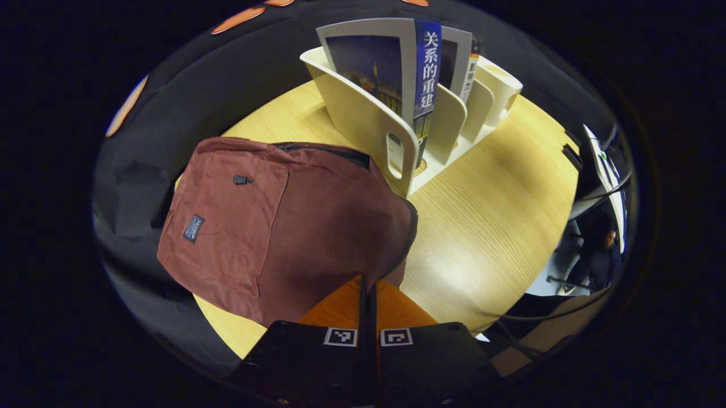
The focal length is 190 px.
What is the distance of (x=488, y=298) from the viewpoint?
18.4 centimetres

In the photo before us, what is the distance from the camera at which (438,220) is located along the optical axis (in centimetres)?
23.5

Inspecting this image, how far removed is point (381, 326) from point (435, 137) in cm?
25.9

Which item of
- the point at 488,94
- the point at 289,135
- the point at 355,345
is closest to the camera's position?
the point at 355,345

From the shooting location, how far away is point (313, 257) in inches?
7.92

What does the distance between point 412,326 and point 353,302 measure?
0.043 m

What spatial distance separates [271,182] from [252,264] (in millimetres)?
132

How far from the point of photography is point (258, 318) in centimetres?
18.3

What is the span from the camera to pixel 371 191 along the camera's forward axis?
203 millimetres

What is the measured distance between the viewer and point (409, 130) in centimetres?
13.2

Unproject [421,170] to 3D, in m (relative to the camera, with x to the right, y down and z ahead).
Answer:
(0.094, -0.066, 0.268)

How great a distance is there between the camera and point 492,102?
16.4 cm

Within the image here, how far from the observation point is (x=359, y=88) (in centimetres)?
13.9

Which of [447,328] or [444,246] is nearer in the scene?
[447,328]

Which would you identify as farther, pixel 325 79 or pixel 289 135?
pixel 289 135

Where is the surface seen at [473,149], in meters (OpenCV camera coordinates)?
(0.201, -0.119, 0.266)

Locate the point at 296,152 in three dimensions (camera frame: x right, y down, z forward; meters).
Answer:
(-0.086, -0.083, 0.217)

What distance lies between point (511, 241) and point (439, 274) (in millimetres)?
135

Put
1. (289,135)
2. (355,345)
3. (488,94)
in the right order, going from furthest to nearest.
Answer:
(289,135), (488,94), (355,345)

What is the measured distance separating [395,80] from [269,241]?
0.835 ft

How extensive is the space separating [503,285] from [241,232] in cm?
39.8

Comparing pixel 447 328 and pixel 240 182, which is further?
pixel 240 182

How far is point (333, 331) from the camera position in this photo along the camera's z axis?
65mm
